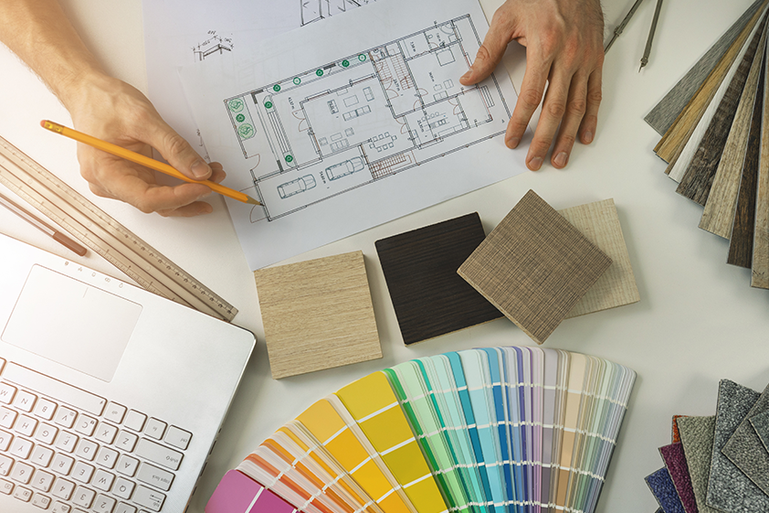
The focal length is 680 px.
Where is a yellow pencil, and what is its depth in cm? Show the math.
Position in the image: (142, 160)
Edges: (42, 122), (261, 205)
Span in pixels = √((261 − 42)² + (205 − 122)²) = 234 px
True span ≈ 19.0 cm
Distance from the camera = focal length × true span / span in pixels = 680 × 19.0 / 234 = 55.2 cm
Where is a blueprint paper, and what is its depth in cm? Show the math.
Position in the image: (354, 121)
Edges: (226, 168), (501, 67)
Span in pixels = √((501 − 226)² + (168 − 67)²) = 293 px
True span ≈ 26.5 cm
Distance from the camera = focal length × true span / span in pixels = 680 × 26.5 / 293 = 61.5 cm
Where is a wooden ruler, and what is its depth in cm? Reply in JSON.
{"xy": [84, 219], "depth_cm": 59.4}
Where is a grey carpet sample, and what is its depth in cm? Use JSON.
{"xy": [733, 477], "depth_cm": 50.9}
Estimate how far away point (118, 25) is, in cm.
62.5
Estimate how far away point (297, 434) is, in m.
0.549
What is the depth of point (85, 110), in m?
0.579
